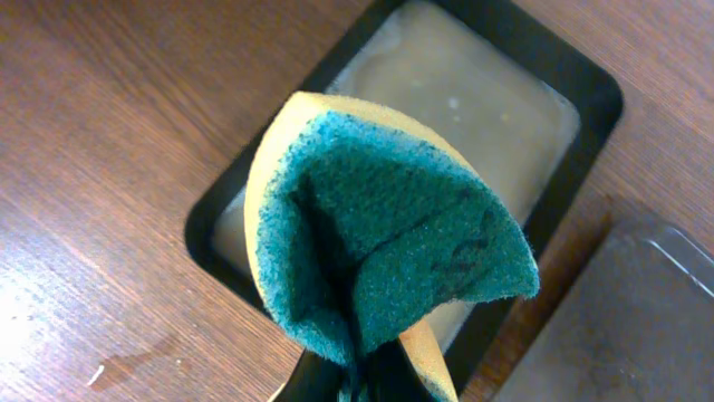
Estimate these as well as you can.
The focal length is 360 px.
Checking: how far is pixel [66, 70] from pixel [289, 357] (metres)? 0.253 m
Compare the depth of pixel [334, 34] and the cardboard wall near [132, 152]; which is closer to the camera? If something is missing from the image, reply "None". None
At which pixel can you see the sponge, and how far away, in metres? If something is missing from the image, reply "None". [379, 239], 0.074 m
